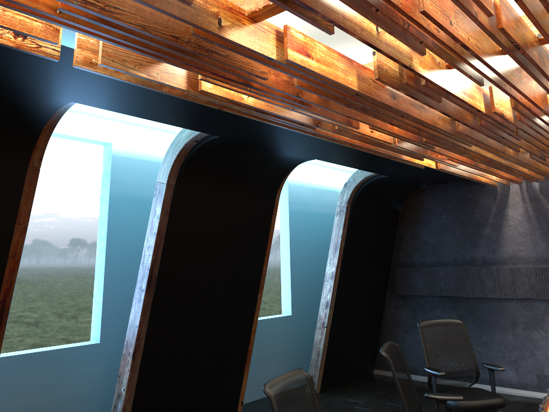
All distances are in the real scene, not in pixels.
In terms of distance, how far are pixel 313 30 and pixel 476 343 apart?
6.00m

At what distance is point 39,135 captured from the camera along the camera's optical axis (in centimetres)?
389

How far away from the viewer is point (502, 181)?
7.23 metres

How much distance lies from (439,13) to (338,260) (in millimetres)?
5595

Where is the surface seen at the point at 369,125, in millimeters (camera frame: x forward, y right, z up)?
(4005, 783, 656)

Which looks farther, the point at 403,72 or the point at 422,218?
the point at 422,218

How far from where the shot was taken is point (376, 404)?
277 inches

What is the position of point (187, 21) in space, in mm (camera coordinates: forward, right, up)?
(2111, -389, 818)

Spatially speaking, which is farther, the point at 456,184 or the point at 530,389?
the point at 456,184

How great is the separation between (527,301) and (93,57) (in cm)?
691

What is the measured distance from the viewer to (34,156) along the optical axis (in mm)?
3950

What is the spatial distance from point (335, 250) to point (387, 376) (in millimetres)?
2562

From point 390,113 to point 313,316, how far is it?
5.47m

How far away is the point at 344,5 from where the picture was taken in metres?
2.21

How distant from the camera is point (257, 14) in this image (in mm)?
2400

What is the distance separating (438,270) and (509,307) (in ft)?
3.70

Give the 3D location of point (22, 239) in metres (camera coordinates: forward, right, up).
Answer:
(4.03, -2.03, -0.26)

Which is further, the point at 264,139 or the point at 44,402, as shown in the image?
the point at 44,402

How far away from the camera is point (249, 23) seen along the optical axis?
2.42m

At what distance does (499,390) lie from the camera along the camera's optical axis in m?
7.53

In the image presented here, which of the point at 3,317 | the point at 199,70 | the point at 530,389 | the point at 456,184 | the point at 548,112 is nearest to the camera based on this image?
the point at 199,70

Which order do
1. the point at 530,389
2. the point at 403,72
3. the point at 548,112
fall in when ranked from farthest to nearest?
the point at 530,389 → the point at 548,112 → the point at 403,72

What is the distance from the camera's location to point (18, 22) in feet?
7.08
